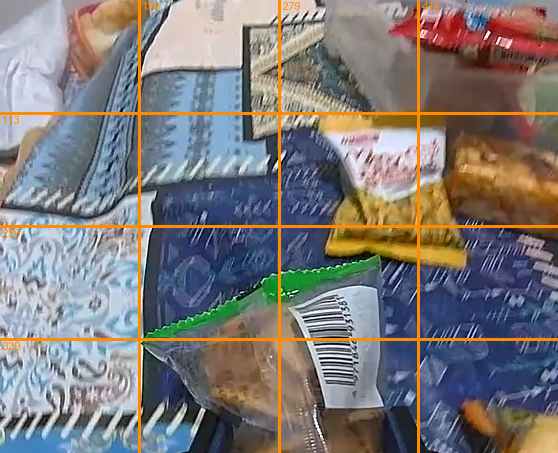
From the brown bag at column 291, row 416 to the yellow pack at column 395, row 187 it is 0.13 m.
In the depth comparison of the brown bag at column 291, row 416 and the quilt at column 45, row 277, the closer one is the brown bag.
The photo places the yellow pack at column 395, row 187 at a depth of 0.20 m.
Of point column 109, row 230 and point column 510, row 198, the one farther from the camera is point column 109, row 230.
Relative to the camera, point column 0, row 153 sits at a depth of 0.58 m.
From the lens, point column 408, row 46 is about 0.21 m away.
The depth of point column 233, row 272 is 0.20 m.
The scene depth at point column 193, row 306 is 0.19 m.
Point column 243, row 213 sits 0.22 m from the camera.
